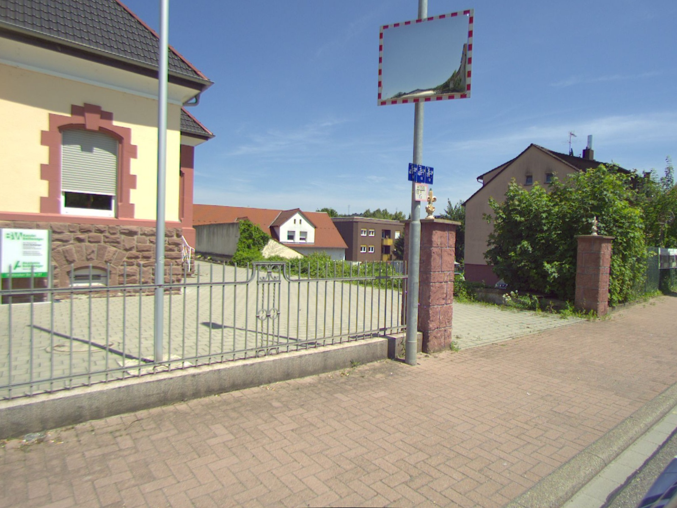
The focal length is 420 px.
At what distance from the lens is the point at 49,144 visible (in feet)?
32.5

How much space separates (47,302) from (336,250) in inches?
1498

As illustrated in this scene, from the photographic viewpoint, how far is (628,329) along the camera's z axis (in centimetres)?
769

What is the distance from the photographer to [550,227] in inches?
414

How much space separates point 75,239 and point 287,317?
5844 millimetres

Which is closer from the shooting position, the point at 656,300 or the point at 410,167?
the point at 410,167

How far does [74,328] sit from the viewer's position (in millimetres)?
6497

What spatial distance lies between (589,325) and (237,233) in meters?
23.3

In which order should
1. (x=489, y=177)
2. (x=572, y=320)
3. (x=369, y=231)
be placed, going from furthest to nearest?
(x=369, y=231) → (x=489, y=177) → (x=572, y=320)

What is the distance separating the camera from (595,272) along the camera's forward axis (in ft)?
30.0

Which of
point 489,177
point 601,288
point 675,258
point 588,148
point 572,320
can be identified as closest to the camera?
point 572,320

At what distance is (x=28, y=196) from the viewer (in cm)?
972

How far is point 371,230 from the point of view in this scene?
244 ft

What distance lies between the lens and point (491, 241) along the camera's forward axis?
1261cm

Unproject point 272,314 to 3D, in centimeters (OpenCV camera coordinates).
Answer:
(-129, 114, 833)

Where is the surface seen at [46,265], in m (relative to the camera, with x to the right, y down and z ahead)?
(-6.52, 0.25, 9.59)

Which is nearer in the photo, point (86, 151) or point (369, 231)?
point (86, 151)

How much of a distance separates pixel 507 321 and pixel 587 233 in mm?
3638

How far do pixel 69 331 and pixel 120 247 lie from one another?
194 inches

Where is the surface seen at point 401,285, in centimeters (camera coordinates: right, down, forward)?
(83, 39, 550)

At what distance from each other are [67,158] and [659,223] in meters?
19.4

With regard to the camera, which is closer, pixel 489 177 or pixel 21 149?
pixel 21 149

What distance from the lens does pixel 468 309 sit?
9728mm
